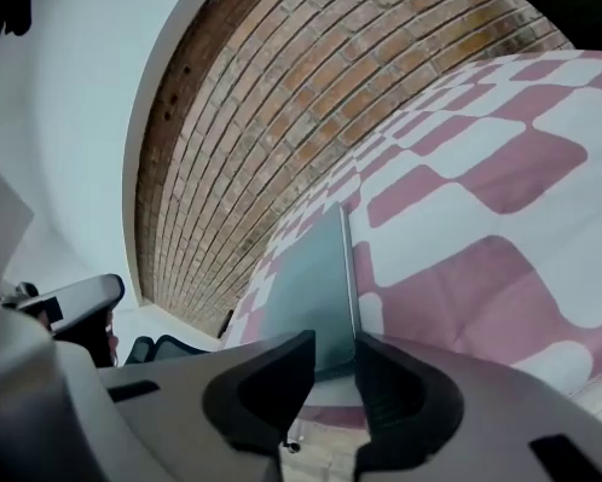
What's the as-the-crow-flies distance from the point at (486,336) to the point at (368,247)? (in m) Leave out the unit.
0.117
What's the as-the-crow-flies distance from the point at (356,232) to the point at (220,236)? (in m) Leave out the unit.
0.846
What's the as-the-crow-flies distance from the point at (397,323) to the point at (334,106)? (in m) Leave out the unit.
0.568
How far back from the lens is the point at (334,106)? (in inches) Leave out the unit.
17.8
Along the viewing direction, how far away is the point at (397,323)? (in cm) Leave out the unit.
9.0
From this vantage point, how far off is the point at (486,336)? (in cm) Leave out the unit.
4.7
